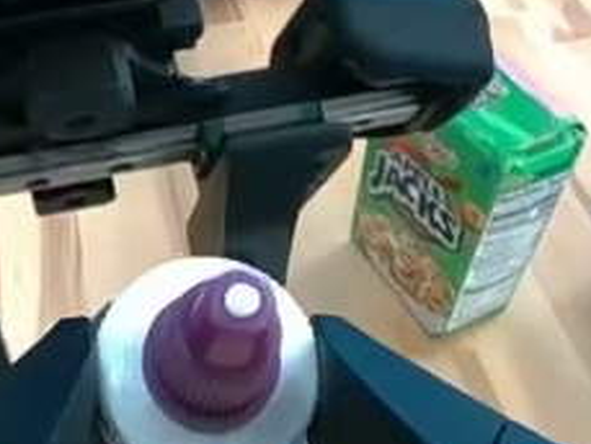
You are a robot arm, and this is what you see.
<question>What distance is the surface at (486, 398) from the camera at? Report lengths in centimeters.</question>
<answer>39.6 cm</answer>
<question>So how far away from us is the surface at (538, 326) in this picture? Report lengths in centimeters.</question>
<answer>42.3 cm</answer>
<question>From this vantage point, how far off is the surface at (310, 393)? Report lengths in centimeters.</question>
<answer>9.7 cm</answer>
<question>Let me know the depth of the surface at (321, 171). Report lengths in centimeters.</question>
<answer>19.3 cm</answer>
<question>Range to the surface at (473, 143)? Report lengths in centimeters.</question>
<answer>33.3 cm</answer>
